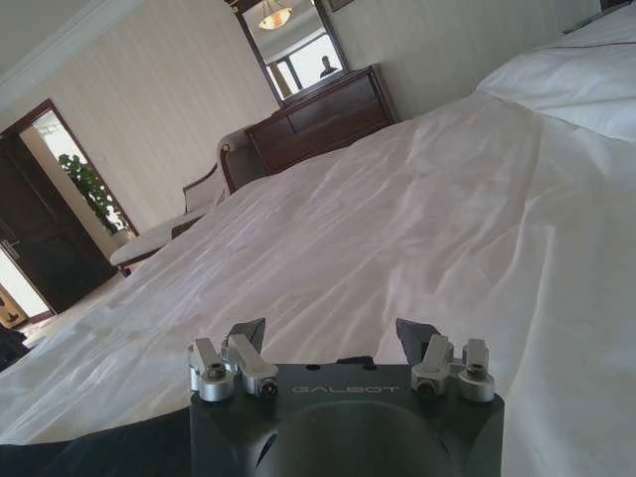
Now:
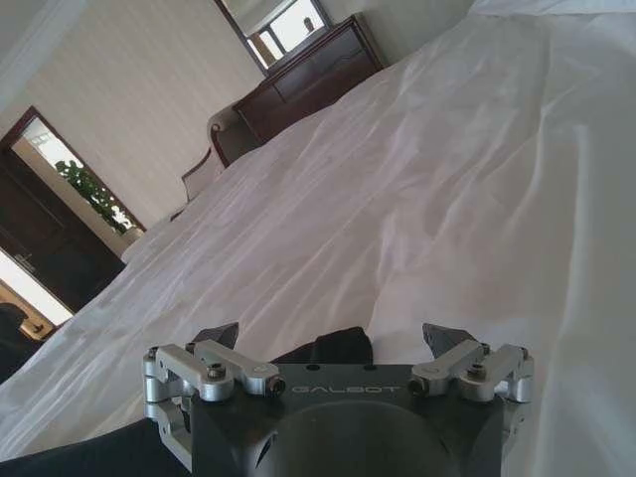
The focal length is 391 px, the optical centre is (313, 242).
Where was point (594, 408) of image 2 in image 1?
[531, 427]
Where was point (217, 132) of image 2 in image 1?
[226, 152]
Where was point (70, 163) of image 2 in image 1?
[73, 157]
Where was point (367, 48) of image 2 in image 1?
[381, 100]
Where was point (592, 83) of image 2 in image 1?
[566, 189]
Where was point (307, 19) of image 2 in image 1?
[325, 57]
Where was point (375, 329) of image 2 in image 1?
[380, 359]
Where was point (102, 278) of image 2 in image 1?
[86, 275]
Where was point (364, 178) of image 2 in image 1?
[374, 230]
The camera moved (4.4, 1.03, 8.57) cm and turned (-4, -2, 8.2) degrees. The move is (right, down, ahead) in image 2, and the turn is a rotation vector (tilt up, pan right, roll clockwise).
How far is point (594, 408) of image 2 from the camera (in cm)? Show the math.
Match in image 1: (531, 427)
Lens distortion: small
Corrected for the turn = (531, 427) rotated by (4, 2, -8.2) degrees = (565, 365)
Disparity in y = 365 - 408 = -43 px
Pixels from centre = 365 - 242 = 123 px
Depth = (focal length * move down - pixels from centre * move ahead) / disparity = (391 * 1.03 - 123 * 8.57) / (-43) = (402.73 - 1054.11) / (-43) = -651.38 / (-43) = 15.1 cm
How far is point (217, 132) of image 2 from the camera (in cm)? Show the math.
Match in image 1: (226, 152)
Lens distortion: small
Corrected for the turn = (226, 152) rotated by (4, 2, -8.2) degrees = (225, 136)
Disparity in x = 225 - 217 = 8 px, too small to triangulate
Depth: about 299.5 cm
